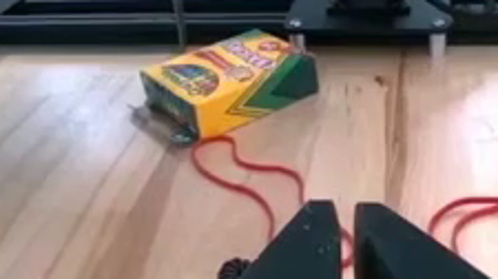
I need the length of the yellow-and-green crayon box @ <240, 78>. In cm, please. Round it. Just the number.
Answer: 11
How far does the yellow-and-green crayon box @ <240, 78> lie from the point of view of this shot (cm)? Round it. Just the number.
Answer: 47
